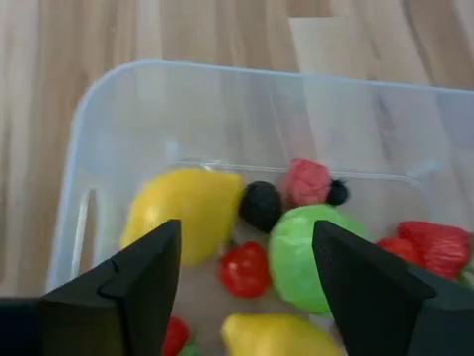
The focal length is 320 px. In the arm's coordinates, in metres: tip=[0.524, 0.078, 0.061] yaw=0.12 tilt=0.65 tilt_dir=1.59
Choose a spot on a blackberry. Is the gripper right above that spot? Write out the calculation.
Blackberry: at (260, 206)
Spot straight below the gripper: (239, 248)
Error right in the image: about 0.011 m
Error up in the image: about 0.021 m
Image right, in the arm's axes = (cos(yaw), sin(yaw)) = (cos(0.12), sin(0.12)) = (0.993, 0.120)
Image up, in the arm's axes = (-sin(yaw), cos(yaw)) = (-0.120, 0.993)
Move = error right * image right + error up * image up = 0.011 * (0.993, 0.120) + 0.021 * (-0.120, 0.993) = (0.008, 0.022) m
Goal = tip + move = (0.524, 0.078) + (0.008, 0.022) = (0.532, 0.100) m
Distance to move = sqrt(0.008^2 + 0.022^2) = 0.023 m
Lined up (within 0.02 m)? 0.023 >= 0.02, so no
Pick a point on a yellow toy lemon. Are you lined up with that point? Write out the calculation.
Yellow toy lemon: at (190, 194)
Spot straight below the gripper: (239, 248)
Error right in the image: about -0.023 m
Error up in the image: about 0.019 m
Image right, in the arm's axes = (cos(yaw), sin(yaw)) = (cos(0.12), sin(0.12)) = (0.993, 0.120)
Image up, in the arm's axes = (-sin(yaw), cos(yaw)) = (-0.120, 0.993)
Move = error right * image right + error up * image up = -0.023 * (0.993, 0.120) + 0.019 * (-0.120, 0.993) = (-0.025, 0.016) m
Goal = tip + move = (0.524, 0.078) + (-0.025, 0.016) = (0.499, 0.094) m
Distance to move = sqrt((-0.025)^2 + 0.016^2) = 0.030 m
Lined up (within 0.02 m)? 0.030 >= 0.02, so no
